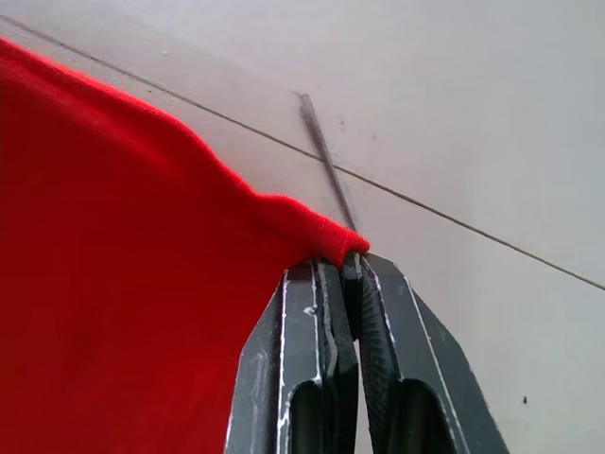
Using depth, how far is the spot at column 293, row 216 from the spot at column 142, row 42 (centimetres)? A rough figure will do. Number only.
9
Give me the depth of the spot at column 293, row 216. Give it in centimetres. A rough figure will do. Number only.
10
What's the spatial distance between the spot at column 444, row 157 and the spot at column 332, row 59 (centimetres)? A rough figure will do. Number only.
7
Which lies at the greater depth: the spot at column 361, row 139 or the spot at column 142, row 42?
spot at column 361, row 139
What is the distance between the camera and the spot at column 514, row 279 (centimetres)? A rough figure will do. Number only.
17
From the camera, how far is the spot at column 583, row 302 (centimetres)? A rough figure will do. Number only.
18
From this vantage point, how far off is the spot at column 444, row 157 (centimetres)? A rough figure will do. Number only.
17
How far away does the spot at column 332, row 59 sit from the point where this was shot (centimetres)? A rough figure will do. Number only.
16
